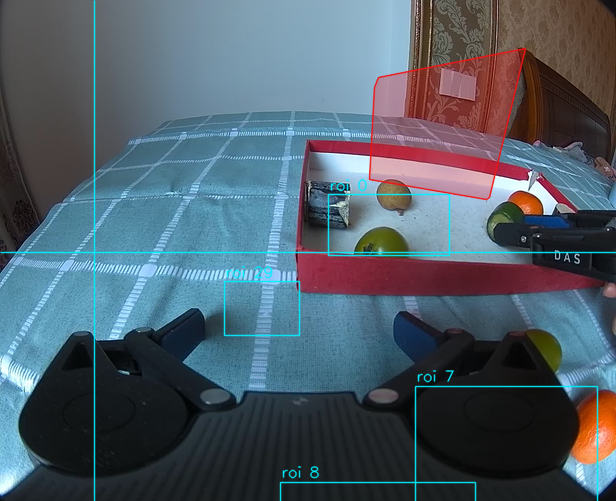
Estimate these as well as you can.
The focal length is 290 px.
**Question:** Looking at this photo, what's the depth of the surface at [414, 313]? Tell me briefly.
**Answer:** Close to 160 millimeters.

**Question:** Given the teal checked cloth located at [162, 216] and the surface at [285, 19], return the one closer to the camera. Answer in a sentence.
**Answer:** The teal checked cloth located at [162, 216] is closer.

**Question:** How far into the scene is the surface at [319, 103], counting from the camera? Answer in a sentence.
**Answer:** It's about 770 millimeters away.

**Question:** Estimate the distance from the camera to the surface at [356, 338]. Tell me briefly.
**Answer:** Estimated at 148 millimeters.

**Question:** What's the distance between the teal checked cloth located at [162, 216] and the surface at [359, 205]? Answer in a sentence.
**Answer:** It's about 179 millimeters.

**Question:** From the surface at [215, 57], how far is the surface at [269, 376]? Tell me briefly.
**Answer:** Roughly 770 millimeters.

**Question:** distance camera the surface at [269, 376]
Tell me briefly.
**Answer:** About 131 millimeters from the camera.

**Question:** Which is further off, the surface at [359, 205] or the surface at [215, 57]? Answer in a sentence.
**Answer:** The surface at [215, 57] sits farther back.

